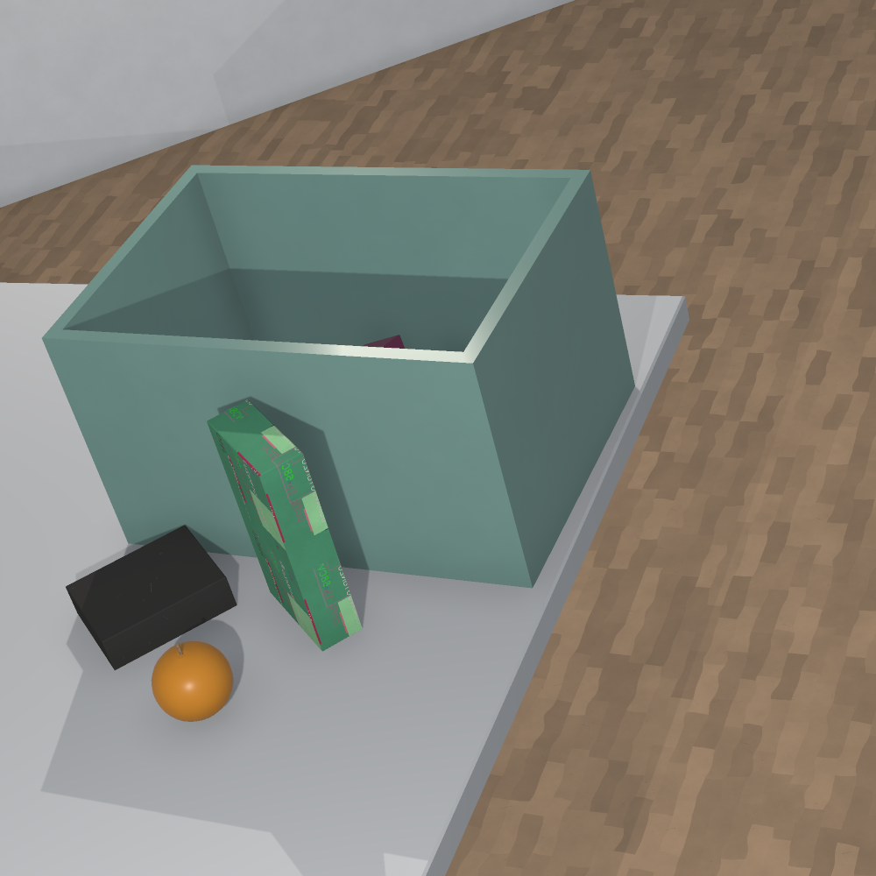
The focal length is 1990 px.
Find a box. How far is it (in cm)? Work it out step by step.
Location: (286, 523)
Edges: (241, 402), (331, 645)
Size in pixels = sqrt((331 - 241)^2 + (645 - 402)^2) = 259 px
Real size ≈ 20.2 cm
Depth = focal length * real size / size in pixels = 1990 * 20.2 / 259 = 155.2 cm
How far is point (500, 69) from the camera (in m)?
3.933
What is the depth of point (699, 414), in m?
2.917
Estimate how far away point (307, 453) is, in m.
1.554
